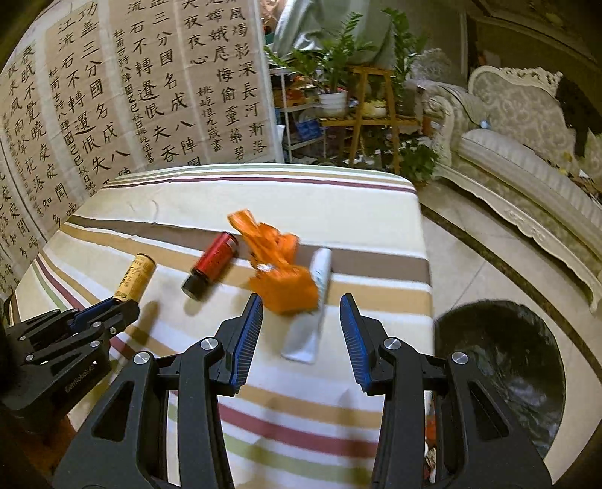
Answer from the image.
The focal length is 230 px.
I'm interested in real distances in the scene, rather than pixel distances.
Prompt: Estimate the distance that separates the spot at (x=299, y=126) and the spot at (x=453, y=101).
Response: About 38.9 inches.

Prompt: Between the spot at (x=365, y=328) and the spot at (x=359, y=46), what's the distance?
Response: About 53.0 inches.

Prompt: I'd like to know which is nearer the camera: the spot at (x=174, y=239) or the spot at (x=359, y=46).
Response: The spot at (x=174, y=239).

Prompt: Estimate the distance between the camera and the spot at (x=453, y=101).
Response: About 38.8 inches.

Prompt: Say which is more distant from the camera: the spot at (x=299, y=126) or the spot at (x=365, y=328).
Response: The spot at (x=299, y=126).

Prompt: Estimate the camera's range to the spot at (x=444, y=182).
Response: About 56.0 inches.

Prompt: Let me know the depth of the spot at (x=281, y=314).
Response: About 6.8 inches.

